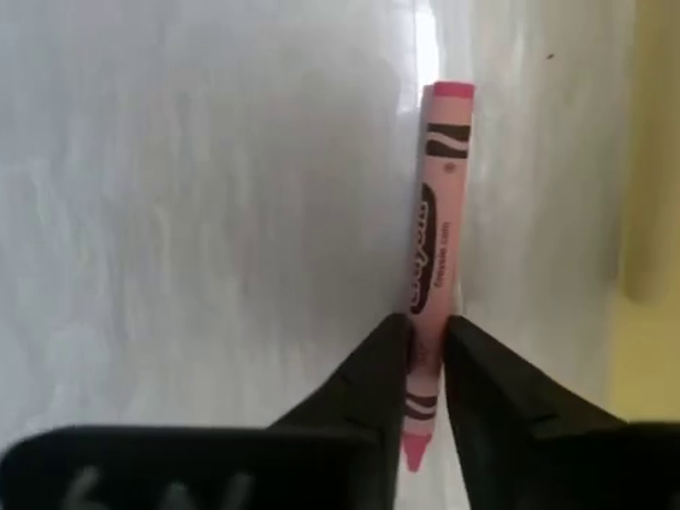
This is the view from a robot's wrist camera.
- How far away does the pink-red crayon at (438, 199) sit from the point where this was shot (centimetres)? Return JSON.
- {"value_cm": 9.5}
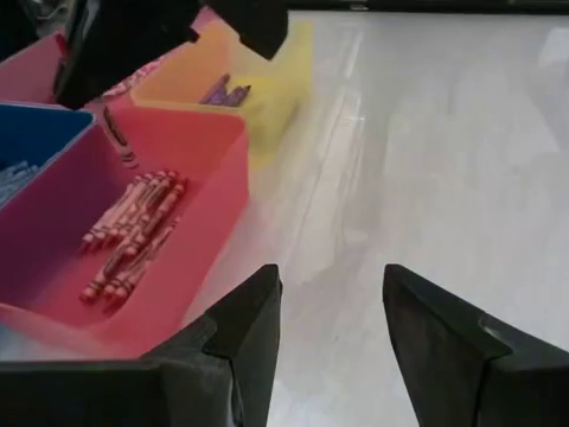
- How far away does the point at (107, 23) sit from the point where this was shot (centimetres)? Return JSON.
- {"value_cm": 19.0}
